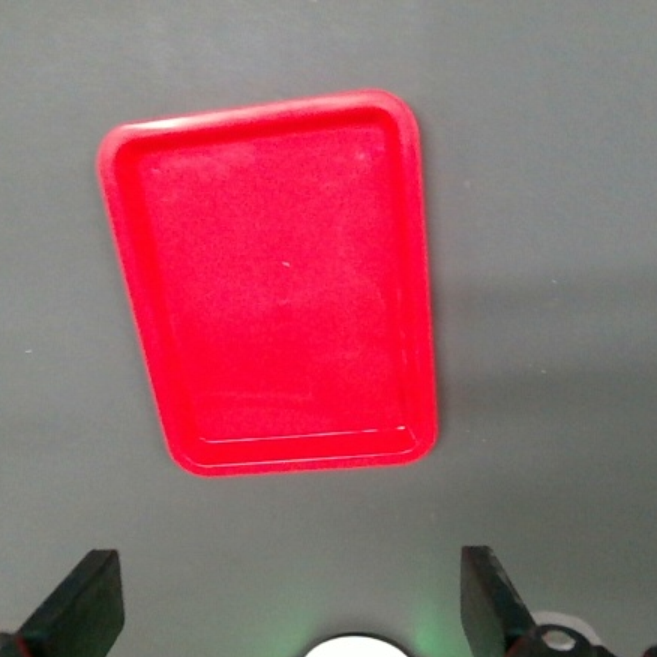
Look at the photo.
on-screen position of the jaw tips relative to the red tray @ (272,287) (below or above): below
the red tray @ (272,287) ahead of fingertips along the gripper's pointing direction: 0.379m
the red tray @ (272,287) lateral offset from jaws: left by 0.043m
